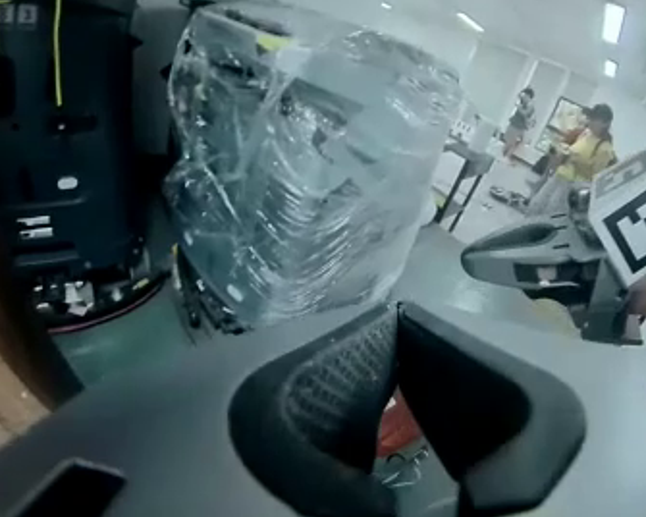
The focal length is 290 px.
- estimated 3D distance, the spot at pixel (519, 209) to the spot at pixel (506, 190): 14.8 in
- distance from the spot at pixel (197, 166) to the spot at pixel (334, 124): 14.3 in
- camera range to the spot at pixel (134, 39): 24.5 in
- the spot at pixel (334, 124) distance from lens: 18.9 in
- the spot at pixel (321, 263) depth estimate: 27.7 in
